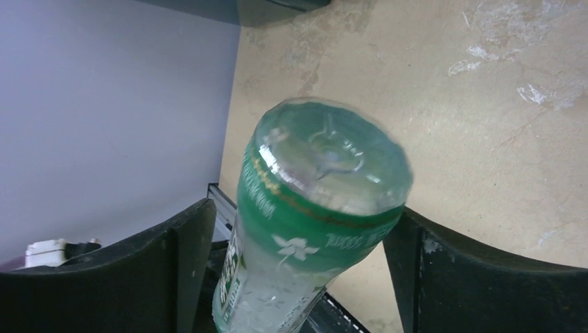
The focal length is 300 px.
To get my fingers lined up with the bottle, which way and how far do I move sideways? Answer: right 0.4 inches
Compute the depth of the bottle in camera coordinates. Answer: ~3.9 inches
